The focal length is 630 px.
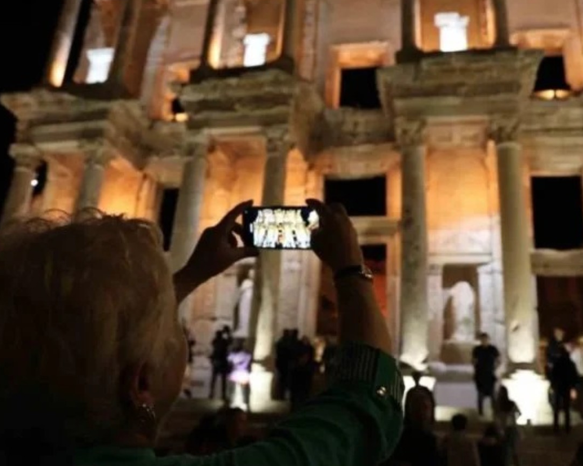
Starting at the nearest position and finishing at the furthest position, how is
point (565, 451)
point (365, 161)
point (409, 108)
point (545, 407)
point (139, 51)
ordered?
point (565, 451) < point (545, 407) < point (409, 108) < point (365, 161) < point (139, 51)

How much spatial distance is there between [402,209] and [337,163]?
4935 mm

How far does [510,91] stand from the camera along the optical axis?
16.9 meters

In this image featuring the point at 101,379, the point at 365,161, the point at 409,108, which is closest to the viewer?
the point at 101,379

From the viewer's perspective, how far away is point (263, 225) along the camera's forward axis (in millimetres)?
2365

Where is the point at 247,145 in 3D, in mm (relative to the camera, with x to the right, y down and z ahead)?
(-1474, -2941, 21121)

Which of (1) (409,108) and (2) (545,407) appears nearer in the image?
(2) (545,407)

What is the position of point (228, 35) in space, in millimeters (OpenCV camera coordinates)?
(-2402, -7485, 23787)

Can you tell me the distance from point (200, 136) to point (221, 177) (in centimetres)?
282

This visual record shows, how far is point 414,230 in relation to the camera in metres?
16.4

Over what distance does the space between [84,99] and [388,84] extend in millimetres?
9817

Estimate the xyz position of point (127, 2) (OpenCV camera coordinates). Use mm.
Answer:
(-5798, -8162, 22167)

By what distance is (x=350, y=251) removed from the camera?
5.73ft

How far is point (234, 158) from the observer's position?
72.2ft

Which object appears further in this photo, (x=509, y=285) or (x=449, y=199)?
(x=449, y=199)

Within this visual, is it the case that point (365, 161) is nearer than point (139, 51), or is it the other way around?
point (365, 161)

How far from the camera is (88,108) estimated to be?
2033 centimetres

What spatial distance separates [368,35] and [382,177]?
5292 mm

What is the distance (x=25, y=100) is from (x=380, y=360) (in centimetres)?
2214

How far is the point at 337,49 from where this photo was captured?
74.7 ft

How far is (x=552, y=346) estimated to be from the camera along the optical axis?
1365 centimetres

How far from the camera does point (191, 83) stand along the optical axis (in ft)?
63.5

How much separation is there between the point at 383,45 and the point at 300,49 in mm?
3002
